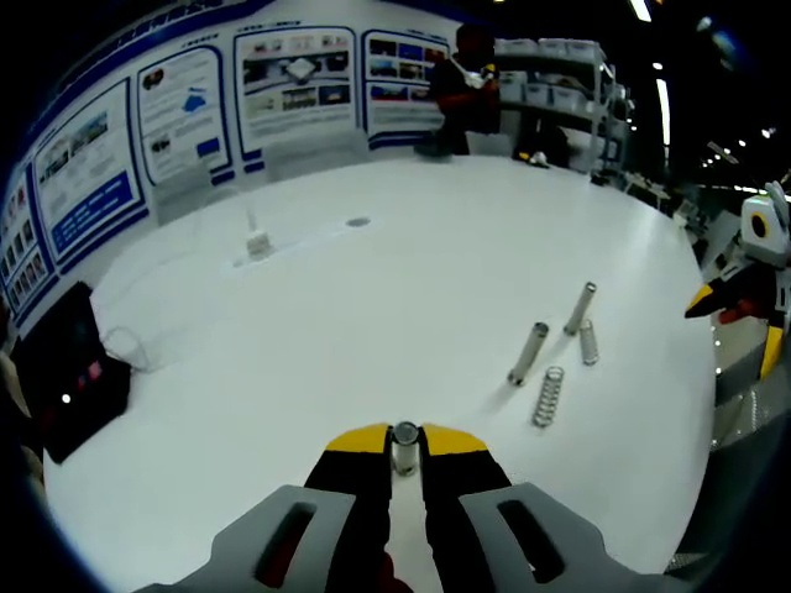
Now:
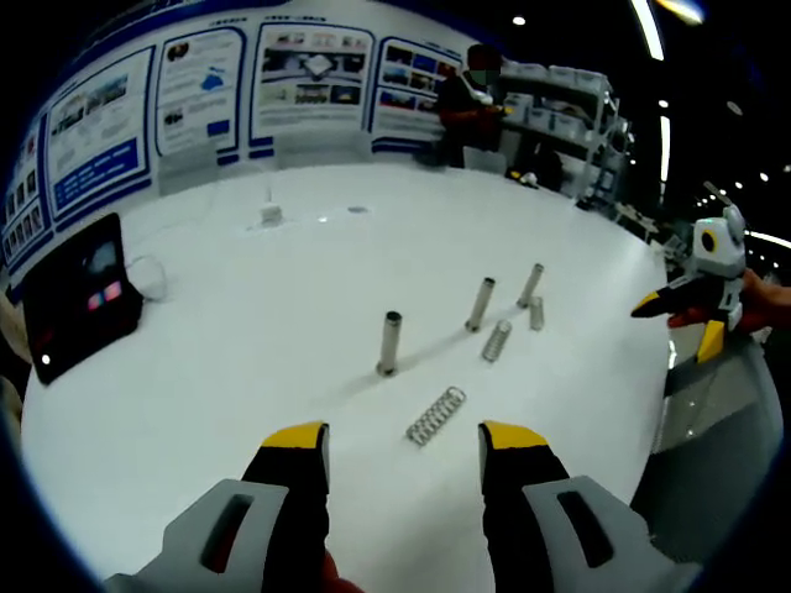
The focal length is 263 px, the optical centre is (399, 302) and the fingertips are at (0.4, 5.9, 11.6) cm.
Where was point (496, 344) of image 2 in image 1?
[548, 399]
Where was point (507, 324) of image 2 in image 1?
[557, 369]
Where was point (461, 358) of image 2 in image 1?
[508, 430]
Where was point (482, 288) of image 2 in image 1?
[532, 337]
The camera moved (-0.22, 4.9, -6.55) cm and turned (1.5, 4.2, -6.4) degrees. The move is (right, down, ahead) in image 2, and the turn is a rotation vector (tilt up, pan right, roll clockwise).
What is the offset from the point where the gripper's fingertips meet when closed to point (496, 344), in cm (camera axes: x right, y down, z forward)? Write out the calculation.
Match in image 1: (548, 399)
Lens distortion: too large to triangulate
Depth by eye: about 23.3 cm
Right of the camera: about 9.1 cm
Down from the camera: about 3.9 cm
From the fingertips = (right, down, depth) - fingertips = (9.1, 3.9, 23.3) - (0.4, 5.9, 11.6) = (8.7, -2.0, 11.7) cm
Is that point where the fingertips would close? no
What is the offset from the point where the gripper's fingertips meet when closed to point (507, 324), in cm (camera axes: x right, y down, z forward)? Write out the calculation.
Match in image 1: (557, 369)
Lens distortion: too large to triangulate
Depth by eye: about 24.9 cm
Right of the camera: about 10.9 cm
Down from the camera: about 2.2 cm
From the fingertips = (right, down, depth) - fingertips = (10.9, 2.2, 24.9) - (0.4, 5.9, 11.6) = (10.5, -3.7, 13.3) cm
Is that point where the fingertips would close? no
